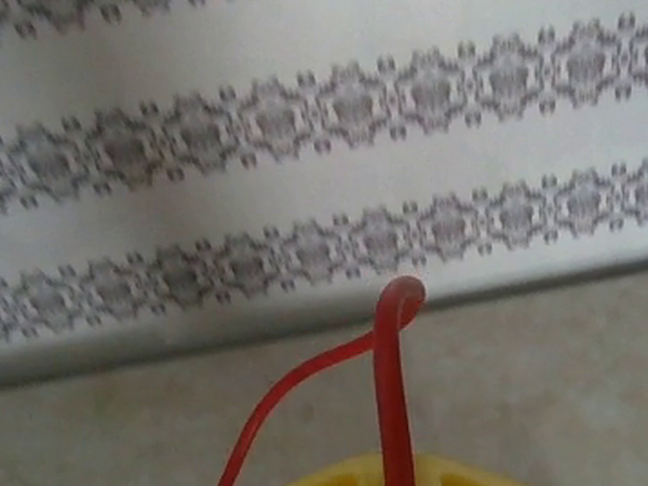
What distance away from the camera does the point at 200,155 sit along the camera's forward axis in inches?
22.15

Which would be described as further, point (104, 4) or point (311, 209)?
point (311, 209)

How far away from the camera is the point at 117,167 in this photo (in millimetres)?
567

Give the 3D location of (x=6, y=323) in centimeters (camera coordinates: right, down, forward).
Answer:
(-28.2, 7.2, 66.5)

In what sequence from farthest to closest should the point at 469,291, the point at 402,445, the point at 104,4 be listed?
the point at 469,291
the point at 104,4
the point at 402,445

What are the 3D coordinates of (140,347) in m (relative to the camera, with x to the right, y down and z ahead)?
(-0.168, 0.096, 0.681)

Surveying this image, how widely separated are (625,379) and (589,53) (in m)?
0.253

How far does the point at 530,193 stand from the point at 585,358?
0.143 m

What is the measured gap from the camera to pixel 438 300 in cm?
66.0

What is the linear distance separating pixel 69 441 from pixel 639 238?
20.70 inches

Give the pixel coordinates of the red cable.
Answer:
(391, 378)

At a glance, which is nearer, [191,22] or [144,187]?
[191,22]

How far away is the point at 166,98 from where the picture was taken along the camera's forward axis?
1.744 feet

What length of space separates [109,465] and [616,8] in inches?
20.58

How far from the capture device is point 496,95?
535 mm

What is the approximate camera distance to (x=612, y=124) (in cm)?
55.3

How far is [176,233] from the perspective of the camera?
608 millimetres

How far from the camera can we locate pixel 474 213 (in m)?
0.604
